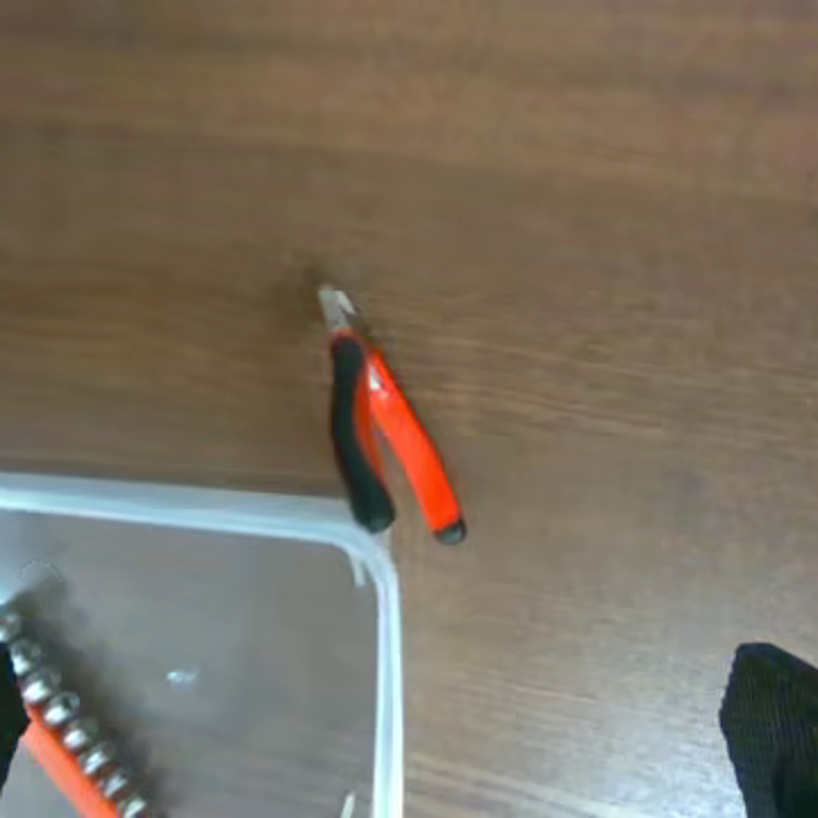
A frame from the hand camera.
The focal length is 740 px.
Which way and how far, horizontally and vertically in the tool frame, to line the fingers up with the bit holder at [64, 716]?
left 12.7 cm and down 17.5 cm
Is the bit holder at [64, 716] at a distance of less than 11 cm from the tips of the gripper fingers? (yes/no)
no
